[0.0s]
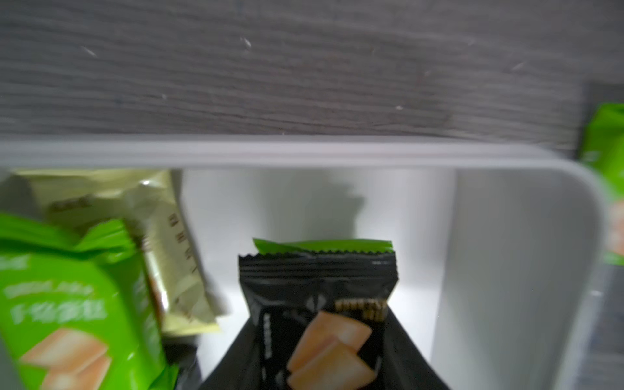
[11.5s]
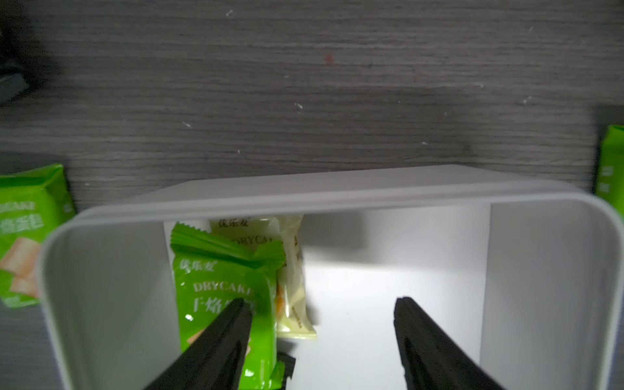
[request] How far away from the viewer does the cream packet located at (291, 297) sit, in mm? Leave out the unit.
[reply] 113
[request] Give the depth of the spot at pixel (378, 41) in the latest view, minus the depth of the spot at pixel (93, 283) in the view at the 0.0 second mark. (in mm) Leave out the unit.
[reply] 35
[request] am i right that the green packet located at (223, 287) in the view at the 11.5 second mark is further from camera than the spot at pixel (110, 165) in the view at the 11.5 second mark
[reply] No
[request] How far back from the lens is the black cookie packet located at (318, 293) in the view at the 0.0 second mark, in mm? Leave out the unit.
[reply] 65
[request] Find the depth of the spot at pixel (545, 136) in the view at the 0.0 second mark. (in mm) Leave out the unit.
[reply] 100
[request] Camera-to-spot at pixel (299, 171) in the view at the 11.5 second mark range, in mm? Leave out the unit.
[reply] 118
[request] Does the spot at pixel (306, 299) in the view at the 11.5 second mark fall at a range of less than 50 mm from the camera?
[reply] No
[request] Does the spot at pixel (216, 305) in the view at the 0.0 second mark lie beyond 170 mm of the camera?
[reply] No
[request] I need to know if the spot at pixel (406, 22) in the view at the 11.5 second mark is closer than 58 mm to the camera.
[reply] No
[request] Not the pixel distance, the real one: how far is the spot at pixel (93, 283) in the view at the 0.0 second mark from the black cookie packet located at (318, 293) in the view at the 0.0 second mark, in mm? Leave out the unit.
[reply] 74
